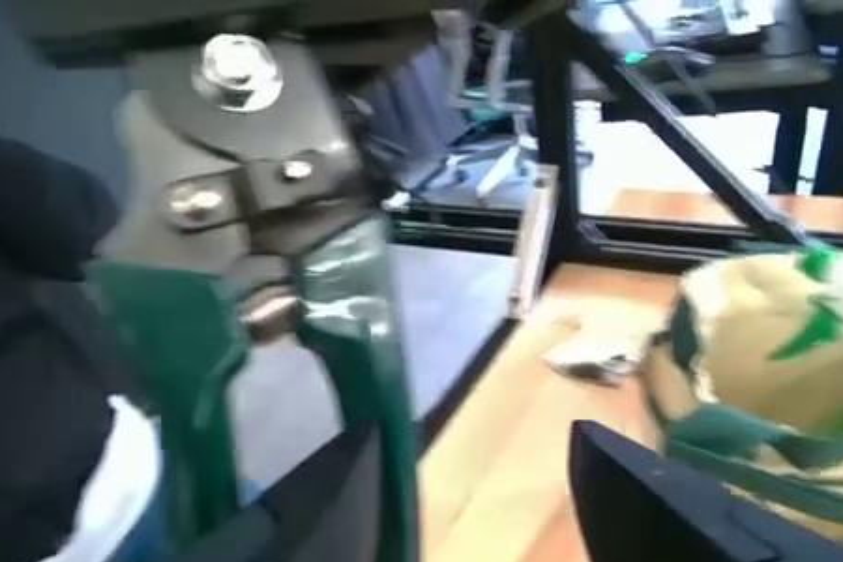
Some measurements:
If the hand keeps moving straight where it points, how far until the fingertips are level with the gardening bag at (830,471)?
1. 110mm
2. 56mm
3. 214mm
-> 1.
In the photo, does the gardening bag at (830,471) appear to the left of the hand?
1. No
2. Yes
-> 1.
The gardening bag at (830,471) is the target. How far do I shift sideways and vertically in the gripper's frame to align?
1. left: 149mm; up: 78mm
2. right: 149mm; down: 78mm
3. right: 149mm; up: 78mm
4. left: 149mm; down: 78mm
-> 2.
